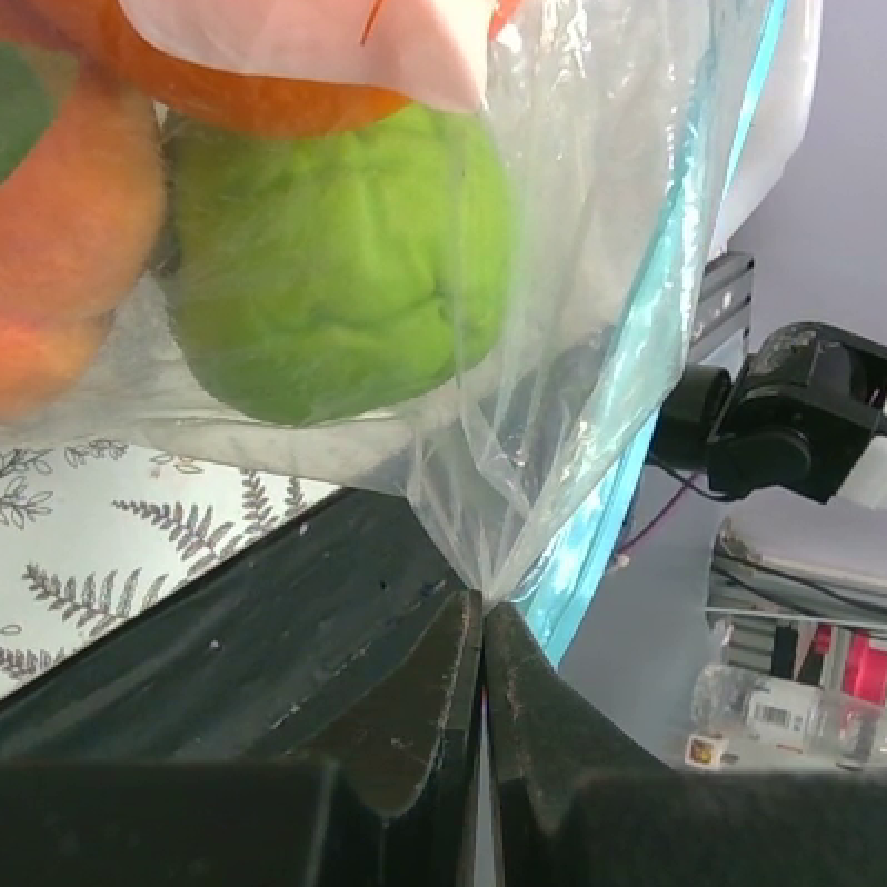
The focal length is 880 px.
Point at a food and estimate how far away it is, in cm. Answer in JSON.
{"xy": [345, 258], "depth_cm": 12.4}
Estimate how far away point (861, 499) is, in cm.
44.5
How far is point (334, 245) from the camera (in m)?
0.123
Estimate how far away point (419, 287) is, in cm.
13.3
